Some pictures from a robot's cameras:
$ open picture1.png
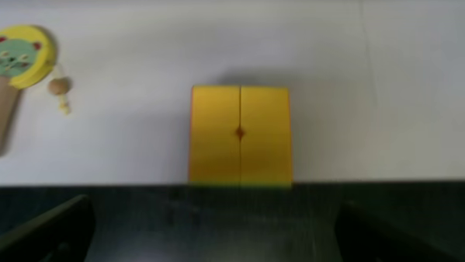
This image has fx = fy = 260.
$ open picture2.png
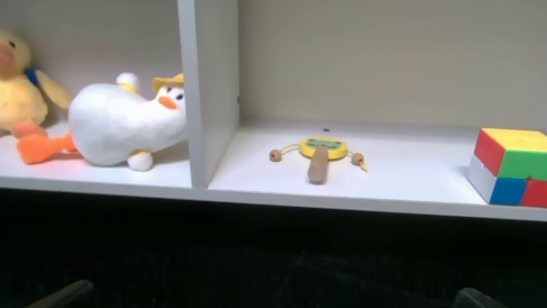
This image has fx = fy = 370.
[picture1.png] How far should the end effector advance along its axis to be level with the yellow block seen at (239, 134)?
around 0.023 m
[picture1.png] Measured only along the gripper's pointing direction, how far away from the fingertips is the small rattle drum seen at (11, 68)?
around 0.107 m
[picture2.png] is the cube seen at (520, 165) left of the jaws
no
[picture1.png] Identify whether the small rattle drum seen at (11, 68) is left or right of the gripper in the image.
left
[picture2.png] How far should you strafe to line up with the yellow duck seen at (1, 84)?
left 0.295 m
